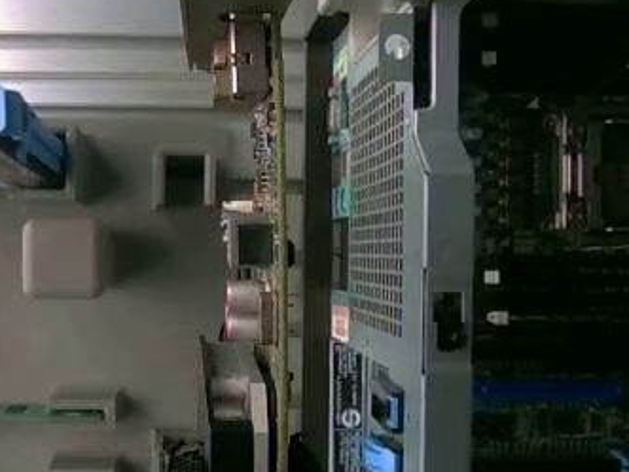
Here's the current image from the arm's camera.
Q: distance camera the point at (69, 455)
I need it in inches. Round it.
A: 15 in
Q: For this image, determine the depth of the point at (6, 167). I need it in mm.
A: 293 mm
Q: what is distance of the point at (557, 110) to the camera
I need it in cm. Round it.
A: 43 cm
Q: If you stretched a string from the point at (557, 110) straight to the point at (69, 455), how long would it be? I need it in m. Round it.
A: 0.33 m
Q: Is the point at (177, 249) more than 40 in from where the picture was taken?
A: no
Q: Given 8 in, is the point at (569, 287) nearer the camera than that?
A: no
